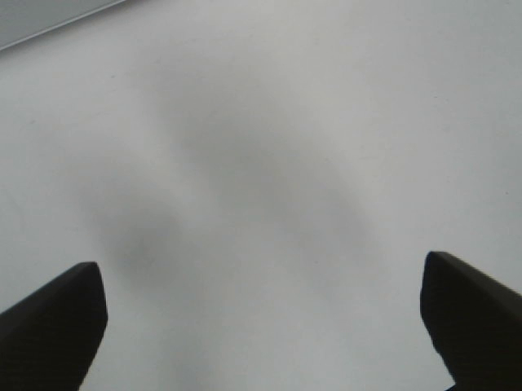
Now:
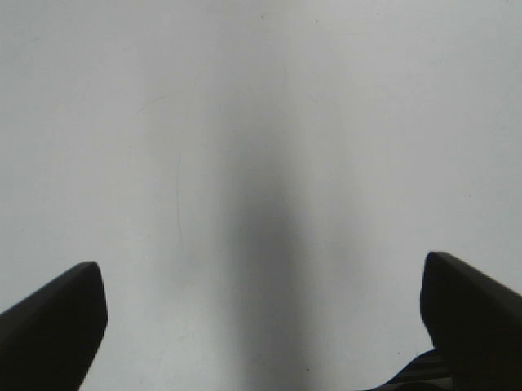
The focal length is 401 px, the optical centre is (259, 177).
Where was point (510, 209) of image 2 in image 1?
[372, 263]
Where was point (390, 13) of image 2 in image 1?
[141, 76]
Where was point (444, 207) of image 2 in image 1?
[295, 296]
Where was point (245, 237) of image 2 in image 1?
out of view
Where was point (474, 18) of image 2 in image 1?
[252, 38]
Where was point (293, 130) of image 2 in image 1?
hidden
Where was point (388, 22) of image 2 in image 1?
[144, 89]
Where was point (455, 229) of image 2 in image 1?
[317, 317]
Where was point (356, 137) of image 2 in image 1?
[159, 259]
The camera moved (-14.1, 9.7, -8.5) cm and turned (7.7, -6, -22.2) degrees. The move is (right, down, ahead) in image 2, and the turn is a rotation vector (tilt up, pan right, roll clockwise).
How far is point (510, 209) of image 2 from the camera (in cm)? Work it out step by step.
Match in image 1: (372, 263)
Lens distortion: small
Corrected for the turn = (372, 263) rotated by (-7.7, 6, 22.2) degrees = (369, 372)
Disparity in y = 372 − 209 = 163 px
Pixels from centre = 372 − 177 = 195 px
Depth = (focal length × move down − pixels from centre × move ahead) / disparity = (401 × 9.7 − 195 × (-8.5)) / 163 = (3889.7 − (-1657.5)) / 163 = 5547.2 / 163 = 34.0 cm
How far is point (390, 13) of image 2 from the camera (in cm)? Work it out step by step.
Match in image 1: (141, 76)
Lens distortion: small
Corrected for the turn = (141, 76) rotated by (-7.7, 6, 22.2) degrees = (221, 105)
Disparity in x = 221 − 390 = -169 px
Pixels from centre = 221 − 259 = -38 px
Depth = (focal length × move right − pixels from centre × move ahead) / disparity = (401 × (-14.1) − (-38) × (-8.5)) / (-169) = (-5654.1 − 323) / (-169) = -5977.1 / (-169) = 35.4 cm
